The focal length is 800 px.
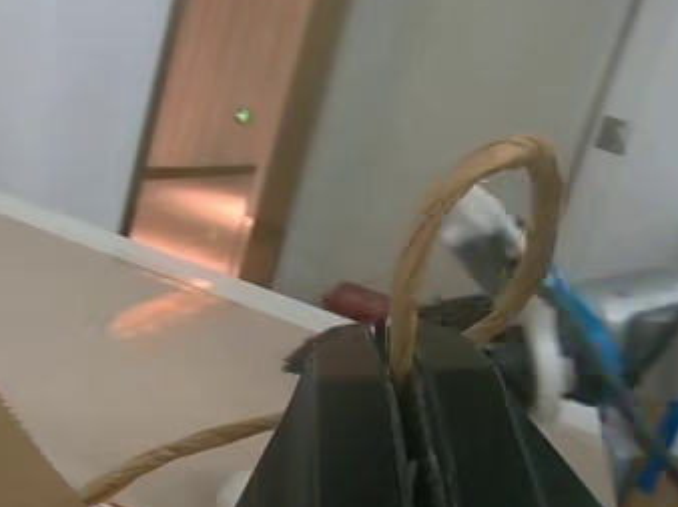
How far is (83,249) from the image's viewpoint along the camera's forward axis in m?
0.790

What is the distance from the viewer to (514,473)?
0.065 metres

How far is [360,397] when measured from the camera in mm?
72

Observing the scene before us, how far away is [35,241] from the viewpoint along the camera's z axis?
2.538 ft

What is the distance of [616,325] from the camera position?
0.353m

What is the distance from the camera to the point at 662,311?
1.171ft

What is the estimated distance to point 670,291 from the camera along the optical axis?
0.365m

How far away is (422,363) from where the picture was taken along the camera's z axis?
0.078 metres
